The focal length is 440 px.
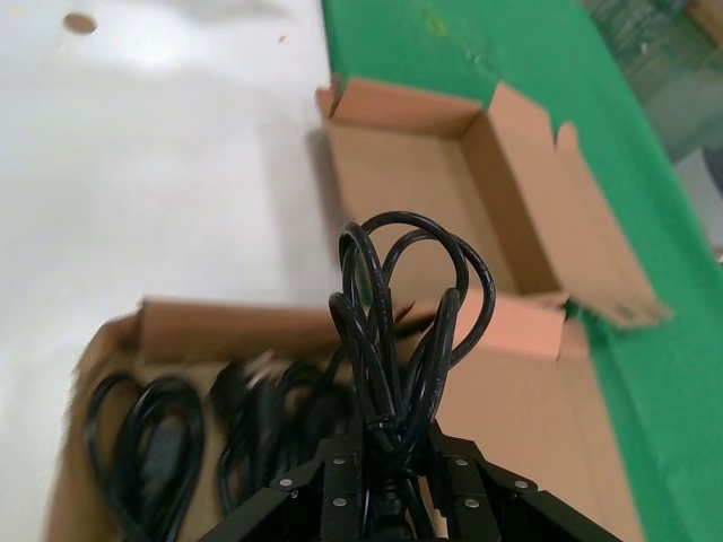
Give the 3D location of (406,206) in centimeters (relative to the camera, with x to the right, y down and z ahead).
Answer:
(4.4, -7.0, 45.9)

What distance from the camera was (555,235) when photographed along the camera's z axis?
0.480 meters

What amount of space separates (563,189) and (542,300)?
228mm

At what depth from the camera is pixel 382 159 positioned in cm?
47.3

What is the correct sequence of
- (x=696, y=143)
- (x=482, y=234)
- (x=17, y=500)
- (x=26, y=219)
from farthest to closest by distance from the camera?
1. (x=696, y=143)
2. (x=482, y=234)
3. (x=26, y=219)
4. (x=17, y=500)

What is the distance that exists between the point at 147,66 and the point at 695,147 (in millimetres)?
3248

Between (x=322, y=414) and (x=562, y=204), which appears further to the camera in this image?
(x=562, y=204)

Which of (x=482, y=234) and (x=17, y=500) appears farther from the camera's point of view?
(x=482, y=234)

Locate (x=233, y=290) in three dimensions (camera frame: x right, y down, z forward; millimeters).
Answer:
(-104, 14, 353)

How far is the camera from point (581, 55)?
0.802 m

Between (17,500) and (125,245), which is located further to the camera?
(125,245)

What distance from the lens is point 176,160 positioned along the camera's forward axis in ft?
1.272

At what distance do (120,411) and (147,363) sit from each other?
3.6 cm

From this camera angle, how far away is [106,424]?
25.9 centimetres

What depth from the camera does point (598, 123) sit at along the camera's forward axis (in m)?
0.712

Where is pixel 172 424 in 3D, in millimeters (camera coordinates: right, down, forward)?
(-119, 94, 274)

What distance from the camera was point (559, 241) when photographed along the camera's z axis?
0.480 m

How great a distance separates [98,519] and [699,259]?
2.487 ft

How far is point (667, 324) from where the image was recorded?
53.5cm

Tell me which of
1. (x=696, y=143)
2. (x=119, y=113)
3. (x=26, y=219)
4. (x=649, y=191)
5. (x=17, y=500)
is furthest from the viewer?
(x=696, y=143)

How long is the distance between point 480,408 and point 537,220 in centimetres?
21.0

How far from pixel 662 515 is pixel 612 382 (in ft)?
0.407

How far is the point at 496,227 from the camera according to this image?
49.3 cm
